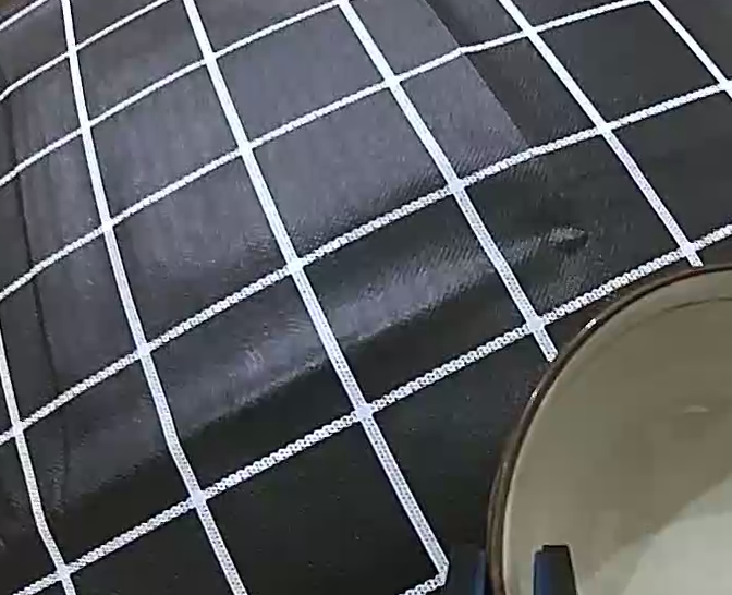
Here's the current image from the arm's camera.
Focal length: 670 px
Question: For point (513,25) and the bowl at (727,507), whose distance to the camera is larger?
Answer: Point (513,25)

Question: Who is nearer to the camera, point (354,485) or point (722,113)?
Answer: Point (354,485)

Question: From the viewpoint of this shot, is point (613,549) under 200 millimetres away? Answer yes or no.
Answer: Yes

Question: depth check: point (94,94) vs point (678,230), which is farther
Answer: Point (94,94)

